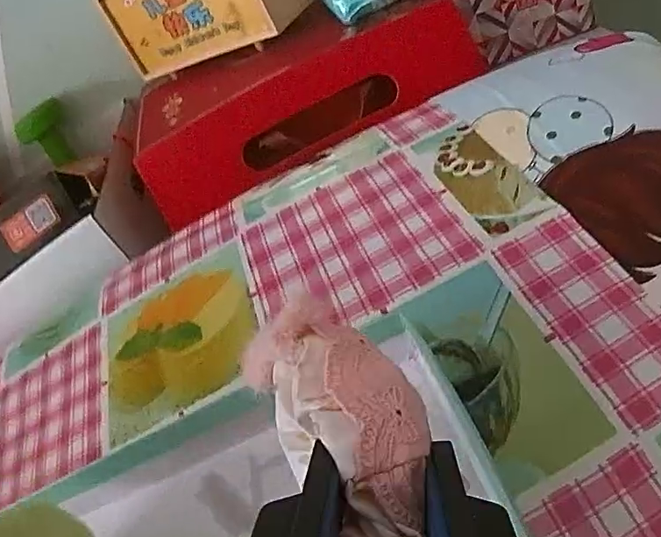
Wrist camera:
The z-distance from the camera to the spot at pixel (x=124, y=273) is 40.1 cm.
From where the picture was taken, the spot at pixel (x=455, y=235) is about 28.3 cm away.
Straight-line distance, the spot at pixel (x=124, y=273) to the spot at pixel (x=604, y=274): 33.6 cm.
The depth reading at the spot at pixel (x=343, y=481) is 10.5 cm.
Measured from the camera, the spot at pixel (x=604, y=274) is 22.5 cm away.
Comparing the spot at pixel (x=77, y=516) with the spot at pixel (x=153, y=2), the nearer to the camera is the spot at pixel (x=77, y=516).
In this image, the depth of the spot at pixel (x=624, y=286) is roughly 21.6 cm.
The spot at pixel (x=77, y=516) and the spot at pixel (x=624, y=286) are 30.5 cm apart.
